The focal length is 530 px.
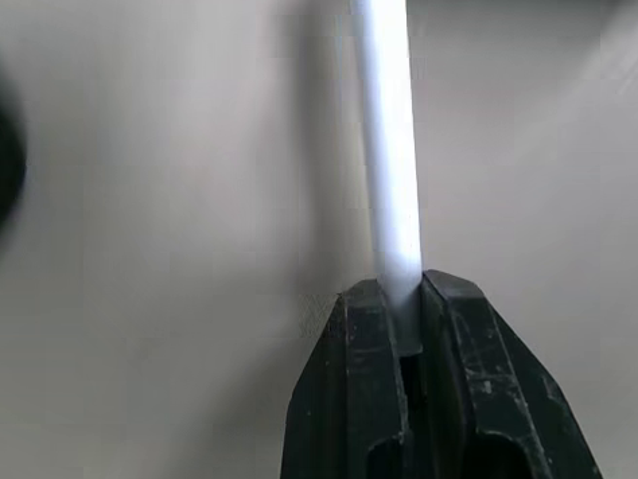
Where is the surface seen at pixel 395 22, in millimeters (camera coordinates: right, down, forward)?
(12, -36, 85)

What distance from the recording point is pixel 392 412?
0.207 feet

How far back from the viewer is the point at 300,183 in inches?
4.49

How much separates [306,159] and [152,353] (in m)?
0.054

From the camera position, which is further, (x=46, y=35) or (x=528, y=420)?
(x=46, y=35)

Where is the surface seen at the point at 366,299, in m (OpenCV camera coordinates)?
(0.008, 0.010, 0.085)

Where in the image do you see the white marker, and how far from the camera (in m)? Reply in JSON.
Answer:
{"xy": [385, 136], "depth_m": 0.091}

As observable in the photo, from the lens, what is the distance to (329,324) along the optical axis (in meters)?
0.081

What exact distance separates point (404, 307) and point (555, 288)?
0.133ft

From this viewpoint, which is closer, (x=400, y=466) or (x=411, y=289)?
(x=400, y=466)

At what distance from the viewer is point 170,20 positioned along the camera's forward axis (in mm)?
112

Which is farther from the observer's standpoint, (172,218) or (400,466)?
(172,218)

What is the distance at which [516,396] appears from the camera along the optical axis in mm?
64

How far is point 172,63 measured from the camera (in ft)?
0.370

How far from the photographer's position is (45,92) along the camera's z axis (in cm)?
11.4

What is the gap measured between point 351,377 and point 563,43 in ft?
0.280

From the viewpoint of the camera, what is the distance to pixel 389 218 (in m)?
0.094

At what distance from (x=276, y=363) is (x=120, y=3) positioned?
0.084m
